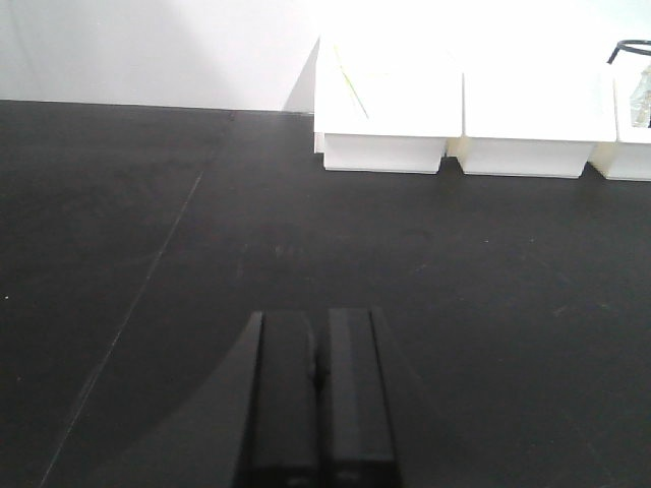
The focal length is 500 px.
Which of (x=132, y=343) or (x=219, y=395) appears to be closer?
(x=219, y=395)

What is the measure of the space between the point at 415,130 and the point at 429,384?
29.0cm

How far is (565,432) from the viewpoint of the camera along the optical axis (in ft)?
0.928

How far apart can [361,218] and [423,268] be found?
3.58 inches

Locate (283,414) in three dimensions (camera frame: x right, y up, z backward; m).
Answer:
(-0.005, -0.032, -0.083)

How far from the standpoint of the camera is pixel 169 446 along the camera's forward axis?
0.069 meters

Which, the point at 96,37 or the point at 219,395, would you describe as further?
the point at 96,37

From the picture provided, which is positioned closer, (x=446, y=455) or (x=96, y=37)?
(x=446, y=455)

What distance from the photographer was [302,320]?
4.40 inches

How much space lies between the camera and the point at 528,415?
0.291 meters

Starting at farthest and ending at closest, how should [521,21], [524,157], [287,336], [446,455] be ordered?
[521,21] → [524,157] → [287,336] → [446,455]

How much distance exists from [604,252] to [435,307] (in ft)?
0.597

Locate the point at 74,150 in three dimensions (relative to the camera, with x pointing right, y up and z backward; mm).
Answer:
(-285, 84, -597)

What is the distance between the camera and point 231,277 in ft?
1.293

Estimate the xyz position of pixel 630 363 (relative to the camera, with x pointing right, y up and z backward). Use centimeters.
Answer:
(20.4, -9.2, -33.0)

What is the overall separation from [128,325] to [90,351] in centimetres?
2.9

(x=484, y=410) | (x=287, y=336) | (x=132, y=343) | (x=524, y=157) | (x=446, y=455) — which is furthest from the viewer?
(x=524, y=157)

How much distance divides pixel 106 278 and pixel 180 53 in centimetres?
43.0

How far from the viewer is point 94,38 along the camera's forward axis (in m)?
0.705

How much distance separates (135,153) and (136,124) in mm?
96

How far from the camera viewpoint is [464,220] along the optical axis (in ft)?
1.569

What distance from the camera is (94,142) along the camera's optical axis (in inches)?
24.41

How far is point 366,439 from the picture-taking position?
7.6 centimetres
